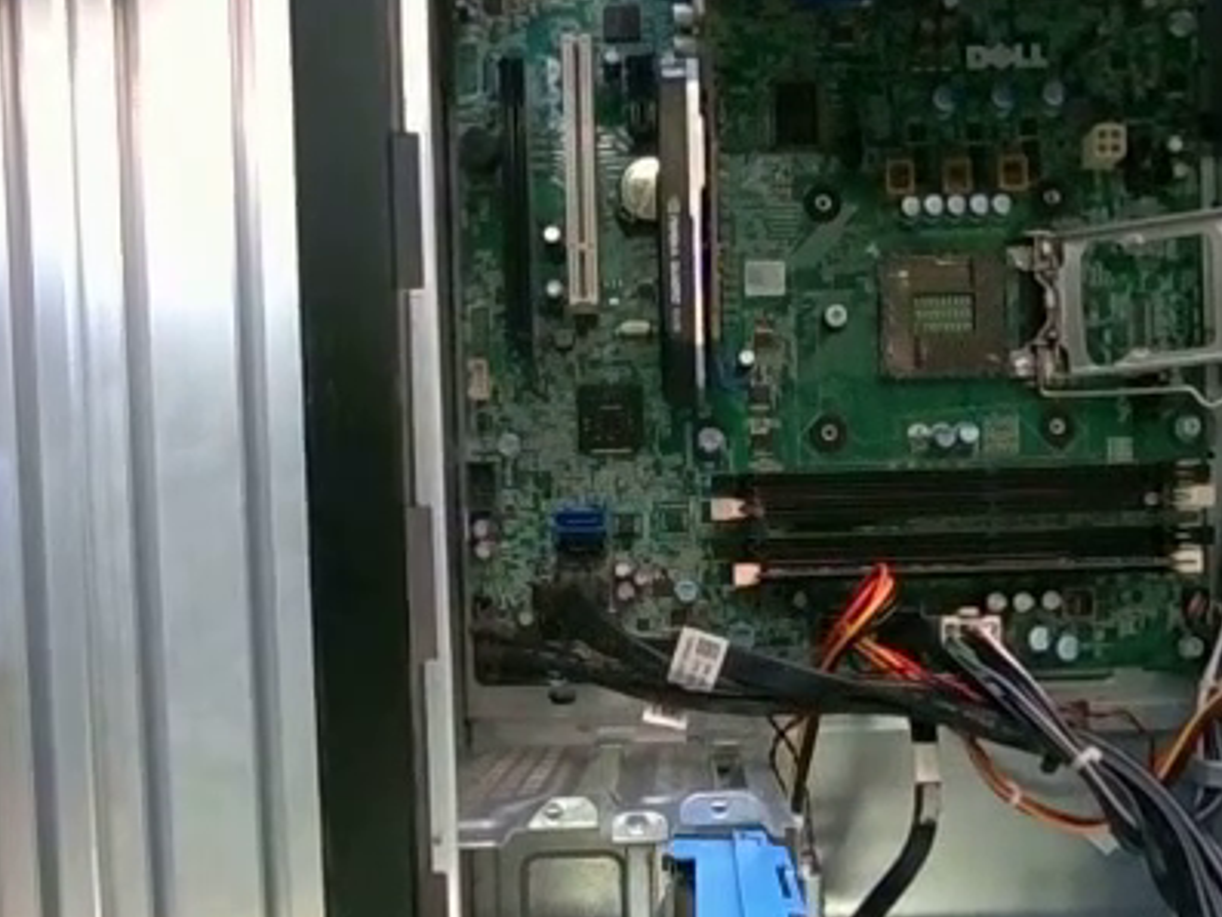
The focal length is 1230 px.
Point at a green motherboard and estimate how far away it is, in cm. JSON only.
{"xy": [977, 109], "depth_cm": 39.6}
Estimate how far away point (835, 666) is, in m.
0.34
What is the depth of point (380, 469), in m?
0.24
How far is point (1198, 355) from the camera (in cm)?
37.7
